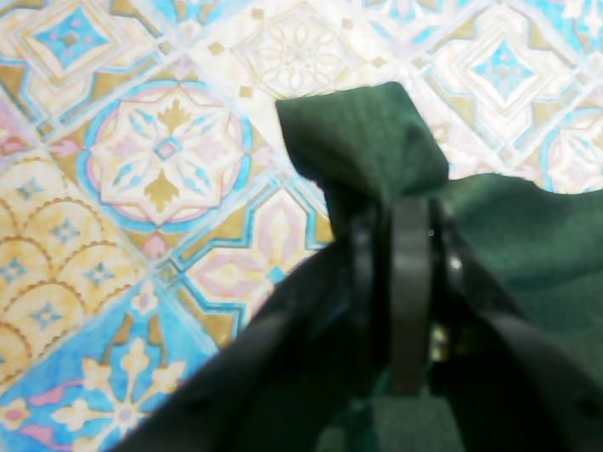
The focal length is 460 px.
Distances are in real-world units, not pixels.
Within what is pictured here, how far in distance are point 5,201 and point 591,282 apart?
0.964ft

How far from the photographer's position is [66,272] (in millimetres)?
254

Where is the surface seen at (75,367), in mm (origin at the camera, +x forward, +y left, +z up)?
(237, 102, -66)

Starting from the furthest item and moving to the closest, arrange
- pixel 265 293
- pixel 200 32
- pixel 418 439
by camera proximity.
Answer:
pixel 200 32 → pixel 265 293 → pixel 418 439

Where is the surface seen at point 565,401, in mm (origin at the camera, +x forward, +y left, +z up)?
(56, -36, -24)

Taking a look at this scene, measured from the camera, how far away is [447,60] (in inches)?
10.69

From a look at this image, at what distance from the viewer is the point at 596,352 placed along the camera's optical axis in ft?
0.616

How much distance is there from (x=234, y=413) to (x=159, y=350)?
0.606ft

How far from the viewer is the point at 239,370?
0.072m

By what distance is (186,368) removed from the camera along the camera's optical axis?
23.2cm

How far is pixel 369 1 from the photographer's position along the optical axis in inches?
11.40

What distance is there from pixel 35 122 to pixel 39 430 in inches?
6.21

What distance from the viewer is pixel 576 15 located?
272 mm

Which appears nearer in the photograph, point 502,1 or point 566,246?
point 566,246

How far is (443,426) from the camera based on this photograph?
0.184 metres

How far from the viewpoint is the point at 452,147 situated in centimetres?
25.4

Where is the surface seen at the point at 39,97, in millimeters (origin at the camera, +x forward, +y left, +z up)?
(291, 137, 68)

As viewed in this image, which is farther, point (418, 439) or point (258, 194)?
point (258, 194)

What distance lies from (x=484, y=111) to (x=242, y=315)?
0.175 metres

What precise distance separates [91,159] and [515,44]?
0.248m

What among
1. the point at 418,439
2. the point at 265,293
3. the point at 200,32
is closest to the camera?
the point at 418,439

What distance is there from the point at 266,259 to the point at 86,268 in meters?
0.086

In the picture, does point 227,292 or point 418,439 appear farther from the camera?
point 227,292
